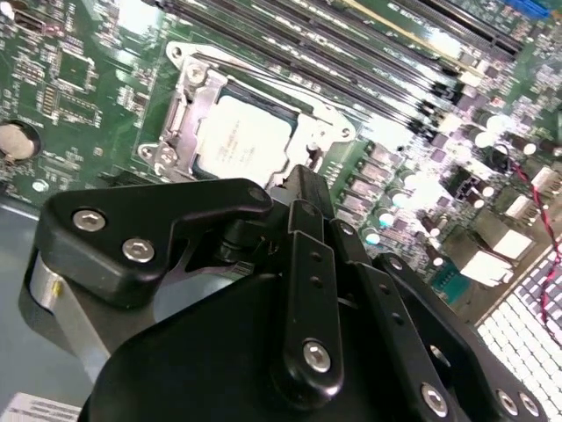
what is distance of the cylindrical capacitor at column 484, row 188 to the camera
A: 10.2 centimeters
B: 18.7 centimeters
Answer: B
